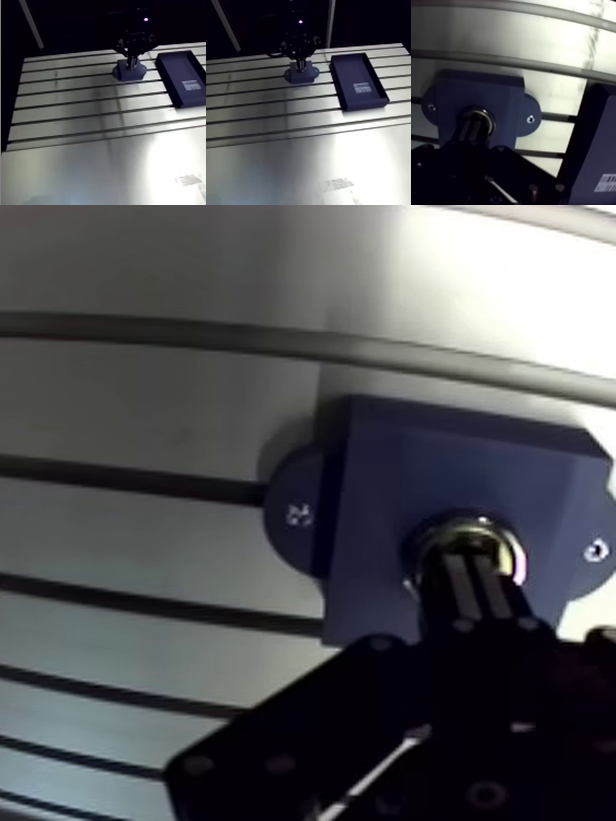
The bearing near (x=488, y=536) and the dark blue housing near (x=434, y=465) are 0.025 meters apart.
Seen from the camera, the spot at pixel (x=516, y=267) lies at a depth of 0.164 meters.
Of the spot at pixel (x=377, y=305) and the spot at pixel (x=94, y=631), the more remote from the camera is the spot at pixel (x=94, y=631).
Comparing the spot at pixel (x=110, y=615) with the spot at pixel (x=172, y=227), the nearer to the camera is the spot at pixel (x=172, y=227).
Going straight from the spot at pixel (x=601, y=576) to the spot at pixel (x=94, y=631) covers 0.186 meters.
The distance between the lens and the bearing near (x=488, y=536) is 0.171 meters.
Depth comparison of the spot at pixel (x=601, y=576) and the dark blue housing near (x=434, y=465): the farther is the spot at pixel (x=601, y=576).
